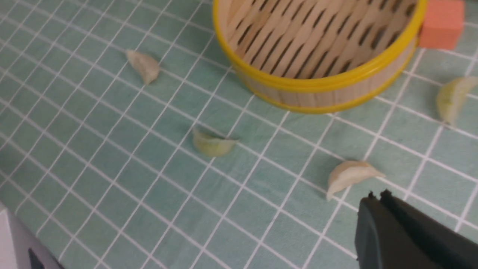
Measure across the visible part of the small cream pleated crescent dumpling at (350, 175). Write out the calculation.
Physical span ≈ 2.3 cm
Opposite edges: (344, 161), (354, 183)
Apparent span = √((354 − 344)² + (183 − 161)²) = 24 px
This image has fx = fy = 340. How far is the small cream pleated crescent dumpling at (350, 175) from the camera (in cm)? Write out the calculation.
Depth = focal length × physical span / apparent span = 340 × 2.3 / 24 = 32.6 cm
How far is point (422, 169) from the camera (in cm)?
33.0
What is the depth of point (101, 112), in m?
0.46
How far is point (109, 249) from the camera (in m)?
0.39
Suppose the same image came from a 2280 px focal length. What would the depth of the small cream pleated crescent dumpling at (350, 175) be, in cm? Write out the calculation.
Depth = focal length × physical span / apparent span = 2280 × 2.3 / 24 = 218.5 cm
